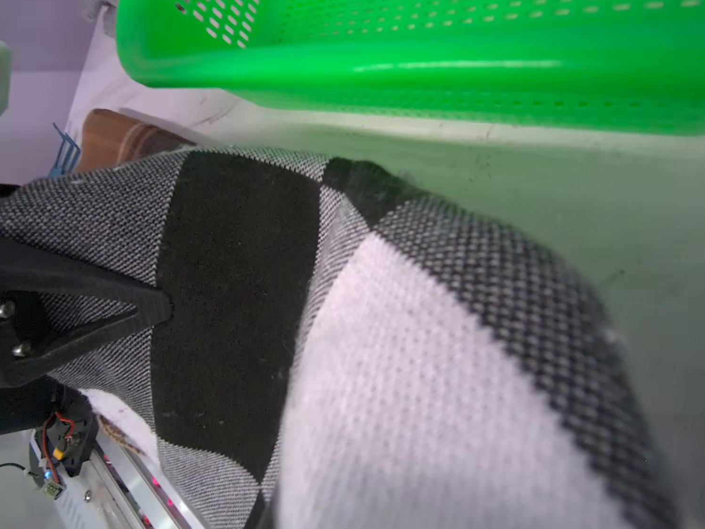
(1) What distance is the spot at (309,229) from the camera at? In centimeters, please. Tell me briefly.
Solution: About 14.9 cm from the camera.
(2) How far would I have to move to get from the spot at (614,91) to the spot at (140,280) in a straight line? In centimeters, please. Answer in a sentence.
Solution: That's roughly 19.7 cm.
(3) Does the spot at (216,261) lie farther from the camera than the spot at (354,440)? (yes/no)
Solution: Yes
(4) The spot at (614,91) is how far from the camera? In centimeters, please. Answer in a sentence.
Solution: It's about 8.7 cm away.
